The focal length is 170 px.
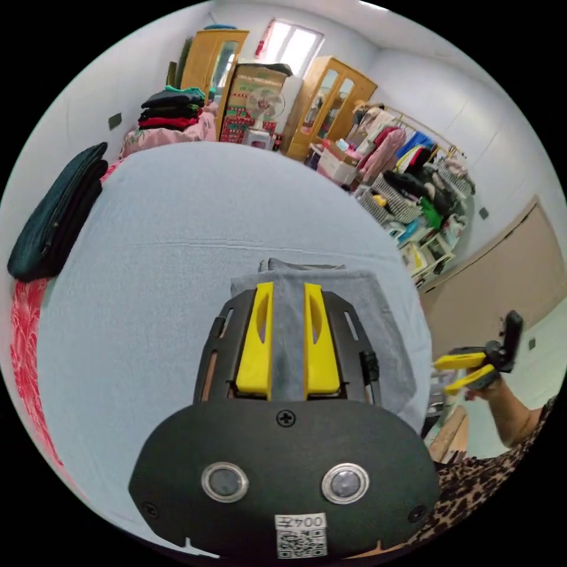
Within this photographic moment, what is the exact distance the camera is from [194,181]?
1.127 feet

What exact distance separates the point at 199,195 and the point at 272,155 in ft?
1.36

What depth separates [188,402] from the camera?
16.6cm

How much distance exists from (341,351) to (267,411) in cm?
4.5

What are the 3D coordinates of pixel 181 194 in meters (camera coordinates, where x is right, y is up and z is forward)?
(-0.248, 0.225, 0.313)

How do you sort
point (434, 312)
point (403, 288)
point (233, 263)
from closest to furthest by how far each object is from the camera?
point (233, 263) → point (403, 288) → point (434, 312)

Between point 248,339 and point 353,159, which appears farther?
point 353,159

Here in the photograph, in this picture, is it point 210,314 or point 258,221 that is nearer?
point 210,314

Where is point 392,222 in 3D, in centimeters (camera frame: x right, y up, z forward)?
(80.5, 50.1, 106.1)

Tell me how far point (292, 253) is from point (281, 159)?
1.635 ft

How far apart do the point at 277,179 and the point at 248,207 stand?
7.43 inches

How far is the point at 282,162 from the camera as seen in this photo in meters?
0.53

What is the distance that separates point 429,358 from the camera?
1.154ft

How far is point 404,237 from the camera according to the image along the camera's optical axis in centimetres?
120.8

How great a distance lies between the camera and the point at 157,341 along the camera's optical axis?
18.6cm

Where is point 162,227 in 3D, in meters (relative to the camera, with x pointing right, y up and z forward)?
(-0.243, 0.120, 0.261)

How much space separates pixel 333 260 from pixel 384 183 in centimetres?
121.3

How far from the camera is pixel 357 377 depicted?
64 mm

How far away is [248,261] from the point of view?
285mm

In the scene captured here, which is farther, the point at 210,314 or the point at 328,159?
the point at 328,159

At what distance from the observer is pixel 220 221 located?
31.0 centimetres

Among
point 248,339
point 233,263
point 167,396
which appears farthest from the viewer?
point 233,263

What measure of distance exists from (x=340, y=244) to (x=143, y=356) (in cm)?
45.3
